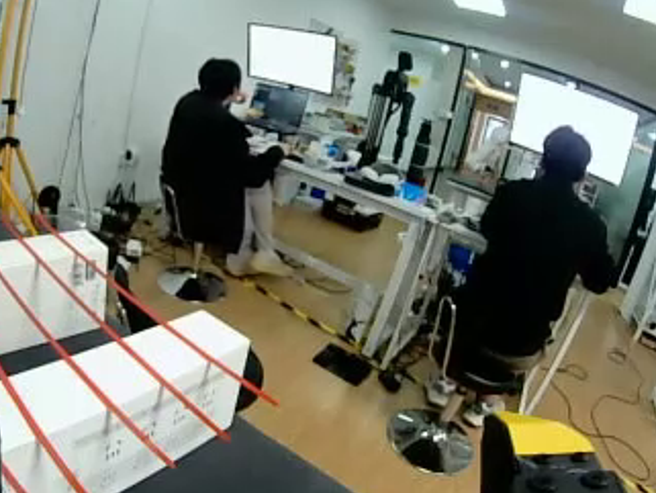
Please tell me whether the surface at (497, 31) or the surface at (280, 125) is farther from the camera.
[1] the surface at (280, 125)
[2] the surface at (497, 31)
2
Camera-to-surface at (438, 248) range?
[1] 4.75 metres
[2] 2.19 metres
2
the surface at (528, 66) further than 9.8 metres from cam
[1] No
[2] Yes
1
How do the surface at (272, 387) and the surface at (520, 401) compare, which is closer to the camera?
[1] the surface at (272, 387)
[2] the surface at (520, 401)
1
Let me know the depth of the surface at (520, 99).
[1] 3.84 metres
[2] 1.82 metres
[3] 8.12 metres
2
